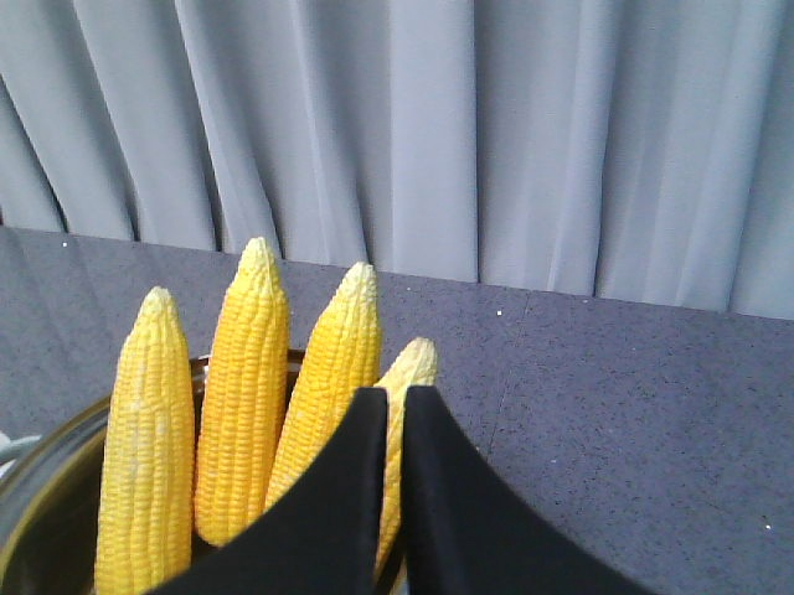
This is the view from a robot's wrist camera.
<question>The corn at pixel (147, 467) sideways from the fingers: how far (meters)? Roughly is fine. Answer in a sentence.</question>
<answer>The left/right gap between the gripper fingers and the corn at pixel (147, 467) measures 0.14 m left.</answer>
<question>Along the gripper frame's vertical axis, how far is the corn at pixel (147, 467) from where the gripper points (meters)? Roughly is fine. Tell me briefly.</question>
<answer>Move the gripper 0.15 m down.</answer>
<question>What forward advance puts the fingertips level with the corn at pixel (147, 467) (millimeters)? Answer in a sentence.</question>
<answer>Counting only the direction the gripper points, the corn at pixel (147, 467) is ahead of the jaw tips by 182 mm.</answer>
